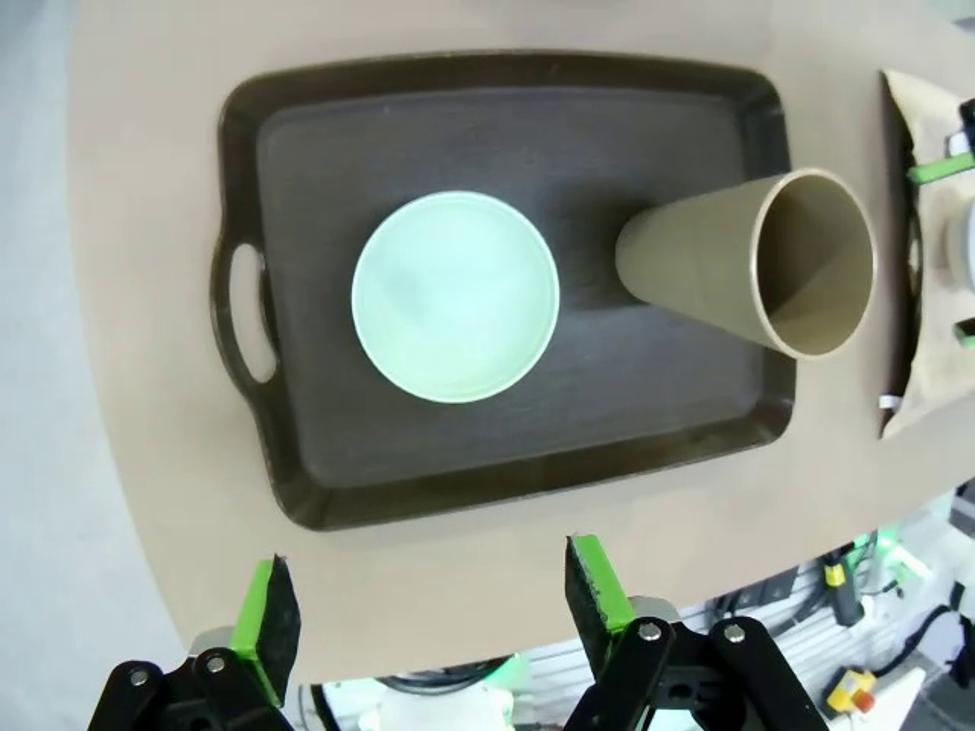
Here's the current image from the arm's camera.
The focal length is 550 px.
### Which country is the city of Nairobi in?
Nairobi is in Kenya.

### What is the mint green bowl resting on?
The mint green bowl is on the dark tray.

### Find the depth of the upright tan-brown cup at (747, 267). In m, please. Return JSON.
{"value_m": 0.205}

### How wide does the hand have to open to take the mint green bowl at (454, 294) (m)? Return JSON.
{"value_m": 0.115}

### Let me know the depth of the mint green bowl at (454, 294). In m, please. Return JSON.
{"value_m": 0.343}

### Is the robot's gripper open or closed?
The gripper is open, with its two fingers apart.

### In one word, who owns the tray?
Unknown

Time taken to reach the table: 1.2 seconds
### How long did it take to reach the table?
1.2 seconds

